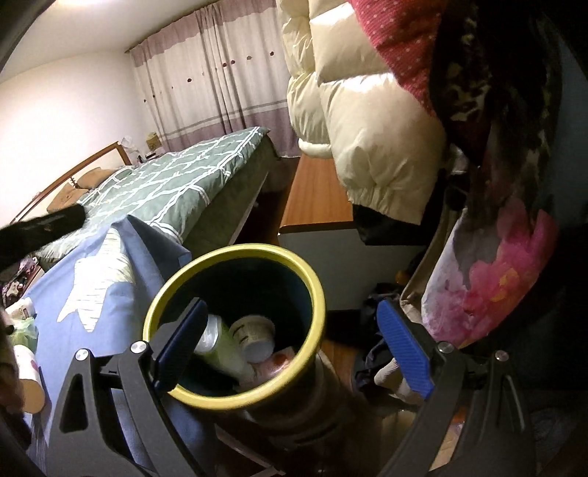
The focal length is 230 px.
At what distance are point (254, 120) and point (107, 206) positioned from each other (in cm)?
202.3

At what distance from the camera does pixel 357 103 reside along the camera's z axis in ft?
0.485

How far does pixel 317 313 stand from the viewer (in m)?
0.217

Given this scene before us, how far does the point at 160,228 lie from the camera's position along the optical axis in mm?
705

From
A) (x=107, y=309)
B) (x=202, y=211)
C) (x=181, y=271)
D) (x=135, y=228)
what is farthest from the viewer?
(x=202, y=211)

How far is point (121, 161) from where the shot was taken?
2285 millimetres

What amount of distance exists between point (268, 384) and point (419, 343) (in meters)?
0.143

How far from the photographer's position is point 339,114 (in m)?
0.168

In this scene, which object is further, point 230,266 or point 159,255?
point 159,255

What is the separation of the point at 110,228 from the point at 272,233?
132.0cm

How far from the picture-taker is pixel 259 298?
1.176 ft

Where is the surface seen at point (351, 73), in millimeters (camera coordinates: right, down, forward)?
(50, -141, 148)

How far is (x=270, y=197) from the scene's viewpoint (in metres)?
2.111

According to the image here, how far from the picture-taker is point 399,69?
8.8cm

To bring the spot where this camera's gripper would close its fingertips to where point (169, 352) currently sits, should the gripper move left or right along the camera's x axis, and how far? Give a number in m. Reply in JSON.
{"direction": "left", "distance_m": 0.050}

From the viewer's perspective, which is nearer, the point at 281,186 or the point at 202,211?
the point at 202,211

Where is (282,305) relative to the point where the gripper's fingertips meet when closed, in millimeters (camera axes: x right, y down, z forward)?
(-15, 68, 220)

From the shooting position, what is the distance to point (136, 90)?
2.258m

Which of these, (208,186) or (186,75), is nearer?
(208,186)

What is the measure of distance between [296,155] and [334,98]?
273.6 centimetres

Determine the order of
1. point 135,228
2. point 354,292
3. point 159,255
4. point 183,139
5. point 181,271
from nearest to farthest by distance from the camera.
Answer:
point 181,271
point 135,228
point 159,255
point 354,292
point 183,139

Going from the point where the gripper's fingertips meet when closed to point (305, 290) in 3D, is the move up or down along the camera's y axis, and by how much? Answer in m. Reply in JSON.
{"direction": "down", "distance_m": 0.026}

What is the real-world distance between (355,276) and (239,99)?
2.718 metres

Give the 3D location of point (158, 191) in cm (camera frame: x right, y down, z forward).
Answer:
(-74.0, -27.1, 107.7)

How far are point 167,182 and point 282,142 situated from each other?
1.832 meters

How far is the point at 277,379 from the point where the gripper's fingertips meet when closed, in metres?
0.093

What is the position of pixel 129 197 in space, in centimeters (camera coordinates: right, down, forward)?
(-108.9, -29.1, 121.3)
